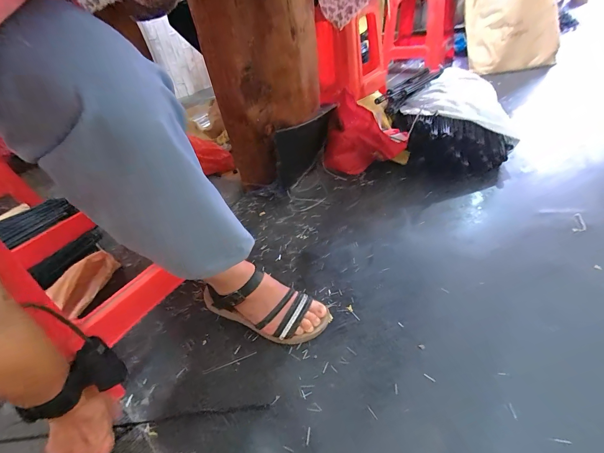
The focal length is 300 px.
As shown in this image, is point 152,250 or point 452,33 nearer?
point 152,250

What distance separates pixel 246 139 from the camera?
85.5 cm

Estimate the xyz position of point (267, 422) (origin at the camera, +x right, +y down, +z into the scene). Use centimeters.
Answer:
(-5.1, 29.0, 43.9)

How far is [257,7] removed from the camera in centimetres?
67.2

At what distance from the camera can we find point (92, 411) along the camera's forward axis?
0.39 meters

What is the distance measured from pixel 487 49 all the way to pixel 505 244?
1.34m

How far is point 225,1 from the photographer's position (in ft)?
2.15

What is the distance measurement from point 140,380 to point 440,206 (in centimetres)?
77.7

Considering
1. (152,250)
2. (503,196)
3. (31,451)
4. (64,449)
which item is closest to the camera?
(152,250)

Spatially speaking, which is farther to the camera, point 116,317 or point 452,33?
point 452,33

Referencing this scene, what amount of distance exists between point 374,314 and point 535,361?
0.43 m

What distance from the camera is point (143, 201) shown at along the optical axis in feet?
0.81

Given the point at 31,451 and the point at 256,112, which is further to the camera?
the point at 256,112

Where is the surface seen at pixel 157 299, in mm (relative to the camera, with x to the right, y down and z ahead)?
(-247, 124, 508)

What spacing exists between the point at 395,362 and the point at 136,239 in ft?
1.45

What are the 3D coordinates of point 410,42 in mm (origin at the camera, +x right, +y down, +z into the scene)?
(684, -1166, 1878)

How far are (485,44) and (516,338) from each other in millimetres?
1554

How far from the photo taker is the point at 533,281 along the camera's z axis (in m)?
0.70

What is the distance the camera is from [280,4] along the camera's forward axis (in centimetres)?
67.7

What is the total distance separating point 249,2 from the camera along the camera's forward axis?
26.22 inches

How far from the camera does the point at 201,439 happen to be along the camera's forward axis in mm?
435

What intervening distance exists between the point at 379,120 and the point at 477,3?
1.34m

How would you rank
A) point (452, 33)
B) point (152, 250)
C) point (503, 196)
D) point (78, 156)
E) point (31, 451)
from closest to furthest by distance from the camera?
point (78, 156) → point (152, 250) → point (31, 451) → point (503, 196) → point (452, 33)
